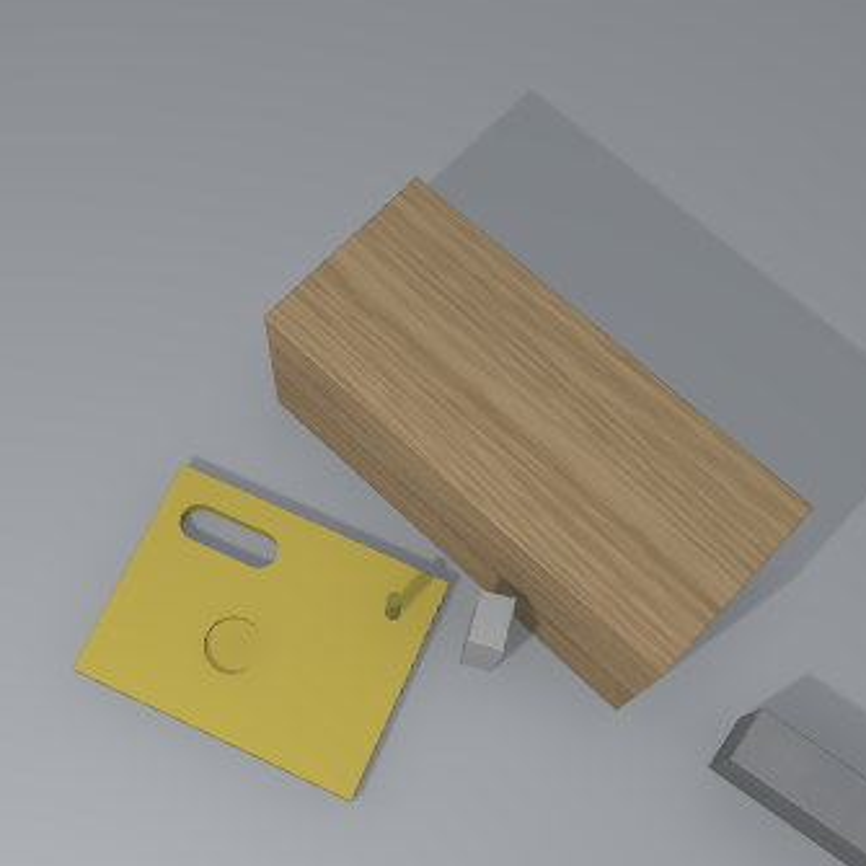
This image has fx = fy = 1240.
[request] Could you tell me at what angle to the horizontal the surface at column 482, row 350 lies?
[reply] 0°
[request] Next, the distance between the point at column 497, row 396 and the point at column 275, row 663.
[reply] 15.8 centimeters
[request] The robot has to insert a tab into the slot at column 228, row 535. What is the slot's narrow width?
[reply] 1.8 centimeters
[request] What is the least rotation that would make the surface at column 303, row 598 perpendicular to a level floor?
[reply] 90°
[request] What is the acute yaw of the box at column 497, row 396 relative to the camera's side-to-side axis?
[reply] 43°
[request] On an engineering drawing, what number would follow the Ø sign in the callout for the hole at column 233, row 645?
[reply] 2.7 centimeters
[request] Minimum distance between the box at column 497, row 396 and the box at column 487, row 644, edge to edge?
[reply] 0.6 centimeters
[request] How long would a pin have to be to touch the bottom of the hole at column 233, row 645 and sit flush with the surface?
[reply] 0.4 centimeters
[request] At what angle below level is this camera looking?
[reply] 69°
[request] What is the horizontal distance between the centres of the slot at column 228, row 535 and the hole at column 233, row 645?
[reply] 5.2 centimeters
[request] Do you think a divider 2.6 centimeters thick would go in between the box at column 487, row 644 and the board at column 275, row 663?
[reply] No
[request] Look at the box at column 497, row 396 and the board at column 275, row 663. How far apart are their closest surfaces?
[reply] 1.1 centimeters
